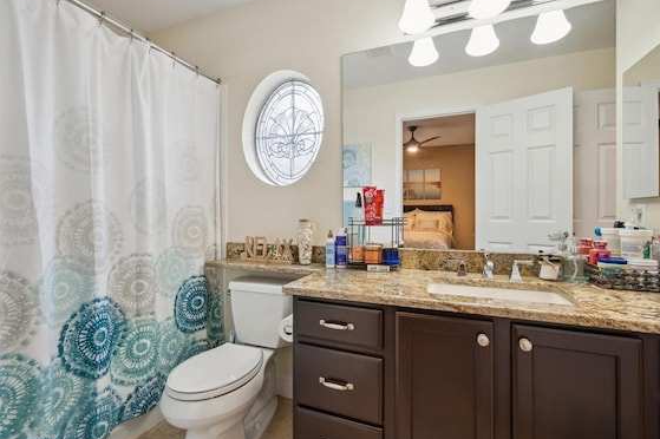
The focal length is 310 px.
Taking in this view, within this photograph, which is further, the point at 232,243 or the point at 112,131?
the point at 232,243

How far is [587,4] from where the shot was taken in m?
1.29

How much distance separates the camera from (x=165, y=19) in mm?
2233

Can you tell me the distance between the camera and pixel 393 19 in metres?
1.64

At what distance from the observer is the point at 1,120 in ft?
3.66

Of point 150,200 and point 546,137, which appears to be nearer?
point 546,137

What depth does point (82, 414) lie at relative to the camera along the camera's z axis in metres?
1.38

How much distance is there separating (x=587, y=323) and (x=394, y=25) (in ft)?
5.29

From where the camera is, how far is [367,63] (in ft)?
5.55

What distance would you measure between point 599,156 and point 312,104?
5.03 ft

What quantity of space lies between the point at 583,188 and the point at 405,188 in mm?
767

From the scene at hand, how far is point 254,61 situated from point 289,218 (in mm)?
1072

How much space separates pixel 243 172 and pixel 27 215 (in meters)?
1.11

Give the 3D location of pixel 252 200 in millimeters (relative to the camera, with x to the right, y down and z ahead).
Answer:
(-519, -133, 2071)

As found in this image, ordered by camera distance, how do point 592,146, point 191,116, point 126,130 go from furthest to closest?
1. point 191,116
2. point 126,130
3. point 592,146

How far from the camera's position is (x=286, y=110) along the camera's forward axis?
2.10m

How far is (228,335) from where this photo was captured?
2149 millimetres

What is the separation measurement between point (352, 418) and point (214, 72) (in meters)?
2.23

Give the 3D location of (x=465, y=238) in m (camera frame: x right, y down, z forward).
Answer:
(0.68, 0.10, 1.51)

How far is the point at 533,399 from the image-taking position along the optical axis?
93 cm

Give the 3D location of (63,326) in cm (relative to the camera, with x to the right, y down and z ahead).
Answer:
(-110, 44, 131)

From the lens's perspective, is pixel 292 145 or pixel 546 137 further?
pixel 292 145

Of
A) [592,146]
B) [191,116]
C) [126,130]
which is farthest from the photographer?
[191,116]
